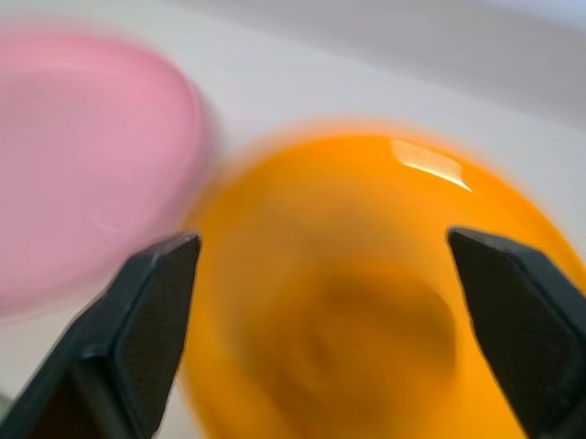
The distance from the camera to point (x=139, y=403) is 0.063m.
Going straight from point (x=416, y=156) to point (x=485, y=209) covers 0.051m.
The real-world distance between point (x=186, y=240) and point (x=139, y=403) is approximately 0.038m.
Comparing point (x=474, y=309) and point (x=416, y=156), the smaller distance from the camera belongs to point (x=474, y=309).
